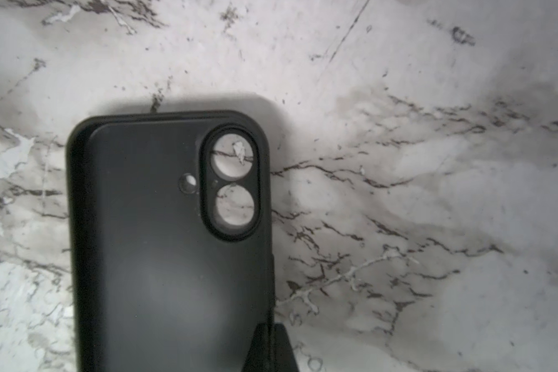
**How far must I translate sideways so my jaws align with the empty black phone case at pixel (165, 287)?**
4.0 centimeters left

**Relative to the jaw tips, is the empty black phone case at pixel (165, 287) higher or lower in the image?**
higher

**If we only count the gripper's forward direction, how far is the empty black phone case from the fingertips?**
1.9 centimeters

